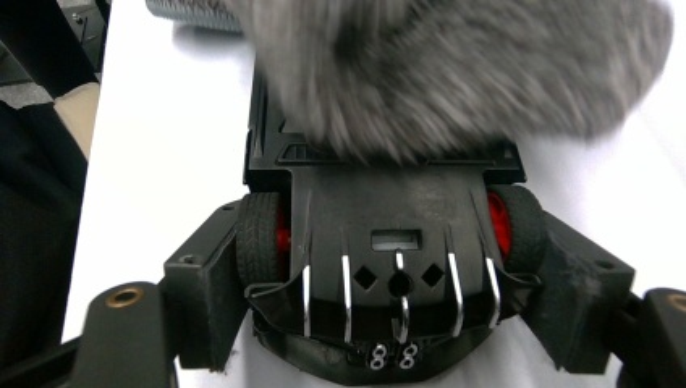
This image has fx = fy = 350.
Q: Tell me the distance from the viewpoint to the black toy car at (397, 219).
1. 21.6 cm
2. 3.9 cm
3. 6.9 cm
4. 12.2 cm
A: 3. 6.9 cm
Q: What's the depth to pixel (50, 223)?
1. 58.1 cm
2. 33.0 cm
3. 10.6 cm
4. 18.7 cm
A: 4. 18.7 cm
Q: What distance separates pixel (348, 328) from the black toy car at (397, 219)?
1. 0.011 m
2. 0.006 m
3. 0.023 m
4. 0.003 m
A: 3. 0.023 m
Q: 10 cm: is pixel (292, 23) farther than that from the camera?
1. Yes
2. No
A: 2. No
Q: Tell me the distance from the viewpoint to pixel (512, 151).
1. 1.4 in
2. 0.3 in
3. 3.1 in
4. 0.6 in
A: 3. 3.1 in
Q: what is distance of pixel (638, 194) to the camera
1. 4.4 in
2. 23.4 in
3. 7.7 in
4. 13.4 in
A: 1. 4.4 in
